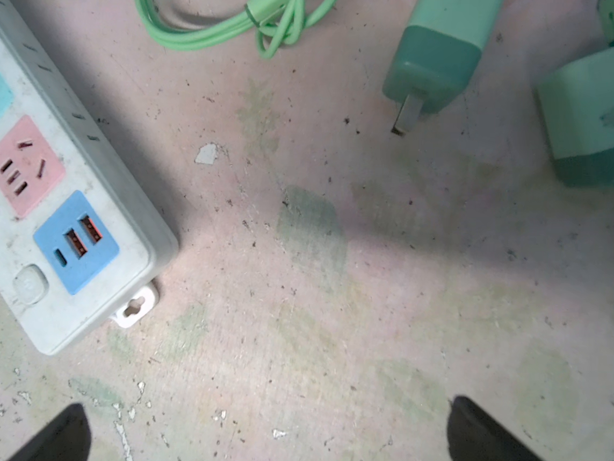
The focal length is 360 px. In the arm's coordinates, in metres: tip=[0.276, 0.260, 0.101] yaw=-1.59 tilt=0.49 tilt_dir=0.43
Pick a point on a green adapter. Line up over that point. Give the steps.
Green adapter: pixel (446, 36)
Spot straight below the gripper: (299, 314)
Offset right in the image ≈ 0.054 m
Offset up in the image ≈ 0.105 m
Image right, in the arm's axes = (cos(yaw), sin(yaw)) = (cos(-1.59), sin(-1.59)) = (-0.019, -1.000)
Image up, in the arm's axes = (-sin(yaw), cos(yaw)) = (1.000, -0.019)
Move = offset right × image right + offset up × image up = 0.054 × (-0.019, -1.000) + 0.105 × (1.000, -0.019) = (0.104, -0.056) m
Target = tip + move = (0.276, 0.260) + (0.104, -0.056) = (0.380, 0.204) m
Length of the move = √(0.104² + (-0.056)²) = 0.118 m
Lined up before the move (within 0.02 m)? 0.118 ≥ 0.02, so no
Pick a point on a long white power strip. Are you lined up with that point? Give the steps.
Long white power strip: pixel (70, 238)
Spot straight below the gripper: (299, 314)
Offset right in the image ≈ -0.103 m
Offset up in the image ≈ 0.036 m
Image right, in the arm's axes = (cos(yaw), sin(yaw)) = (cos(-1.59), sin(-1.59)) = (-0.019, -1.000)
Image up, in the arm's axes = (-sin(yaw), cos(yaw)) = (1.000, -0.019)
Move = offset right × image right + offset up × image up = -0.103 × (-0.019, -1.000) + 0.036 × (1.000, -0.019) = (0.038, 0.102) m
Target = tip + move = (0.276, 0.260) + (0.038, 0.102) = (0.314, 0.362) m
Length of the move = √(0.038² + 0.102²) = 0.109 m
Lined up (within 0.02 m)? 0.109 ≥ 0.02, so no
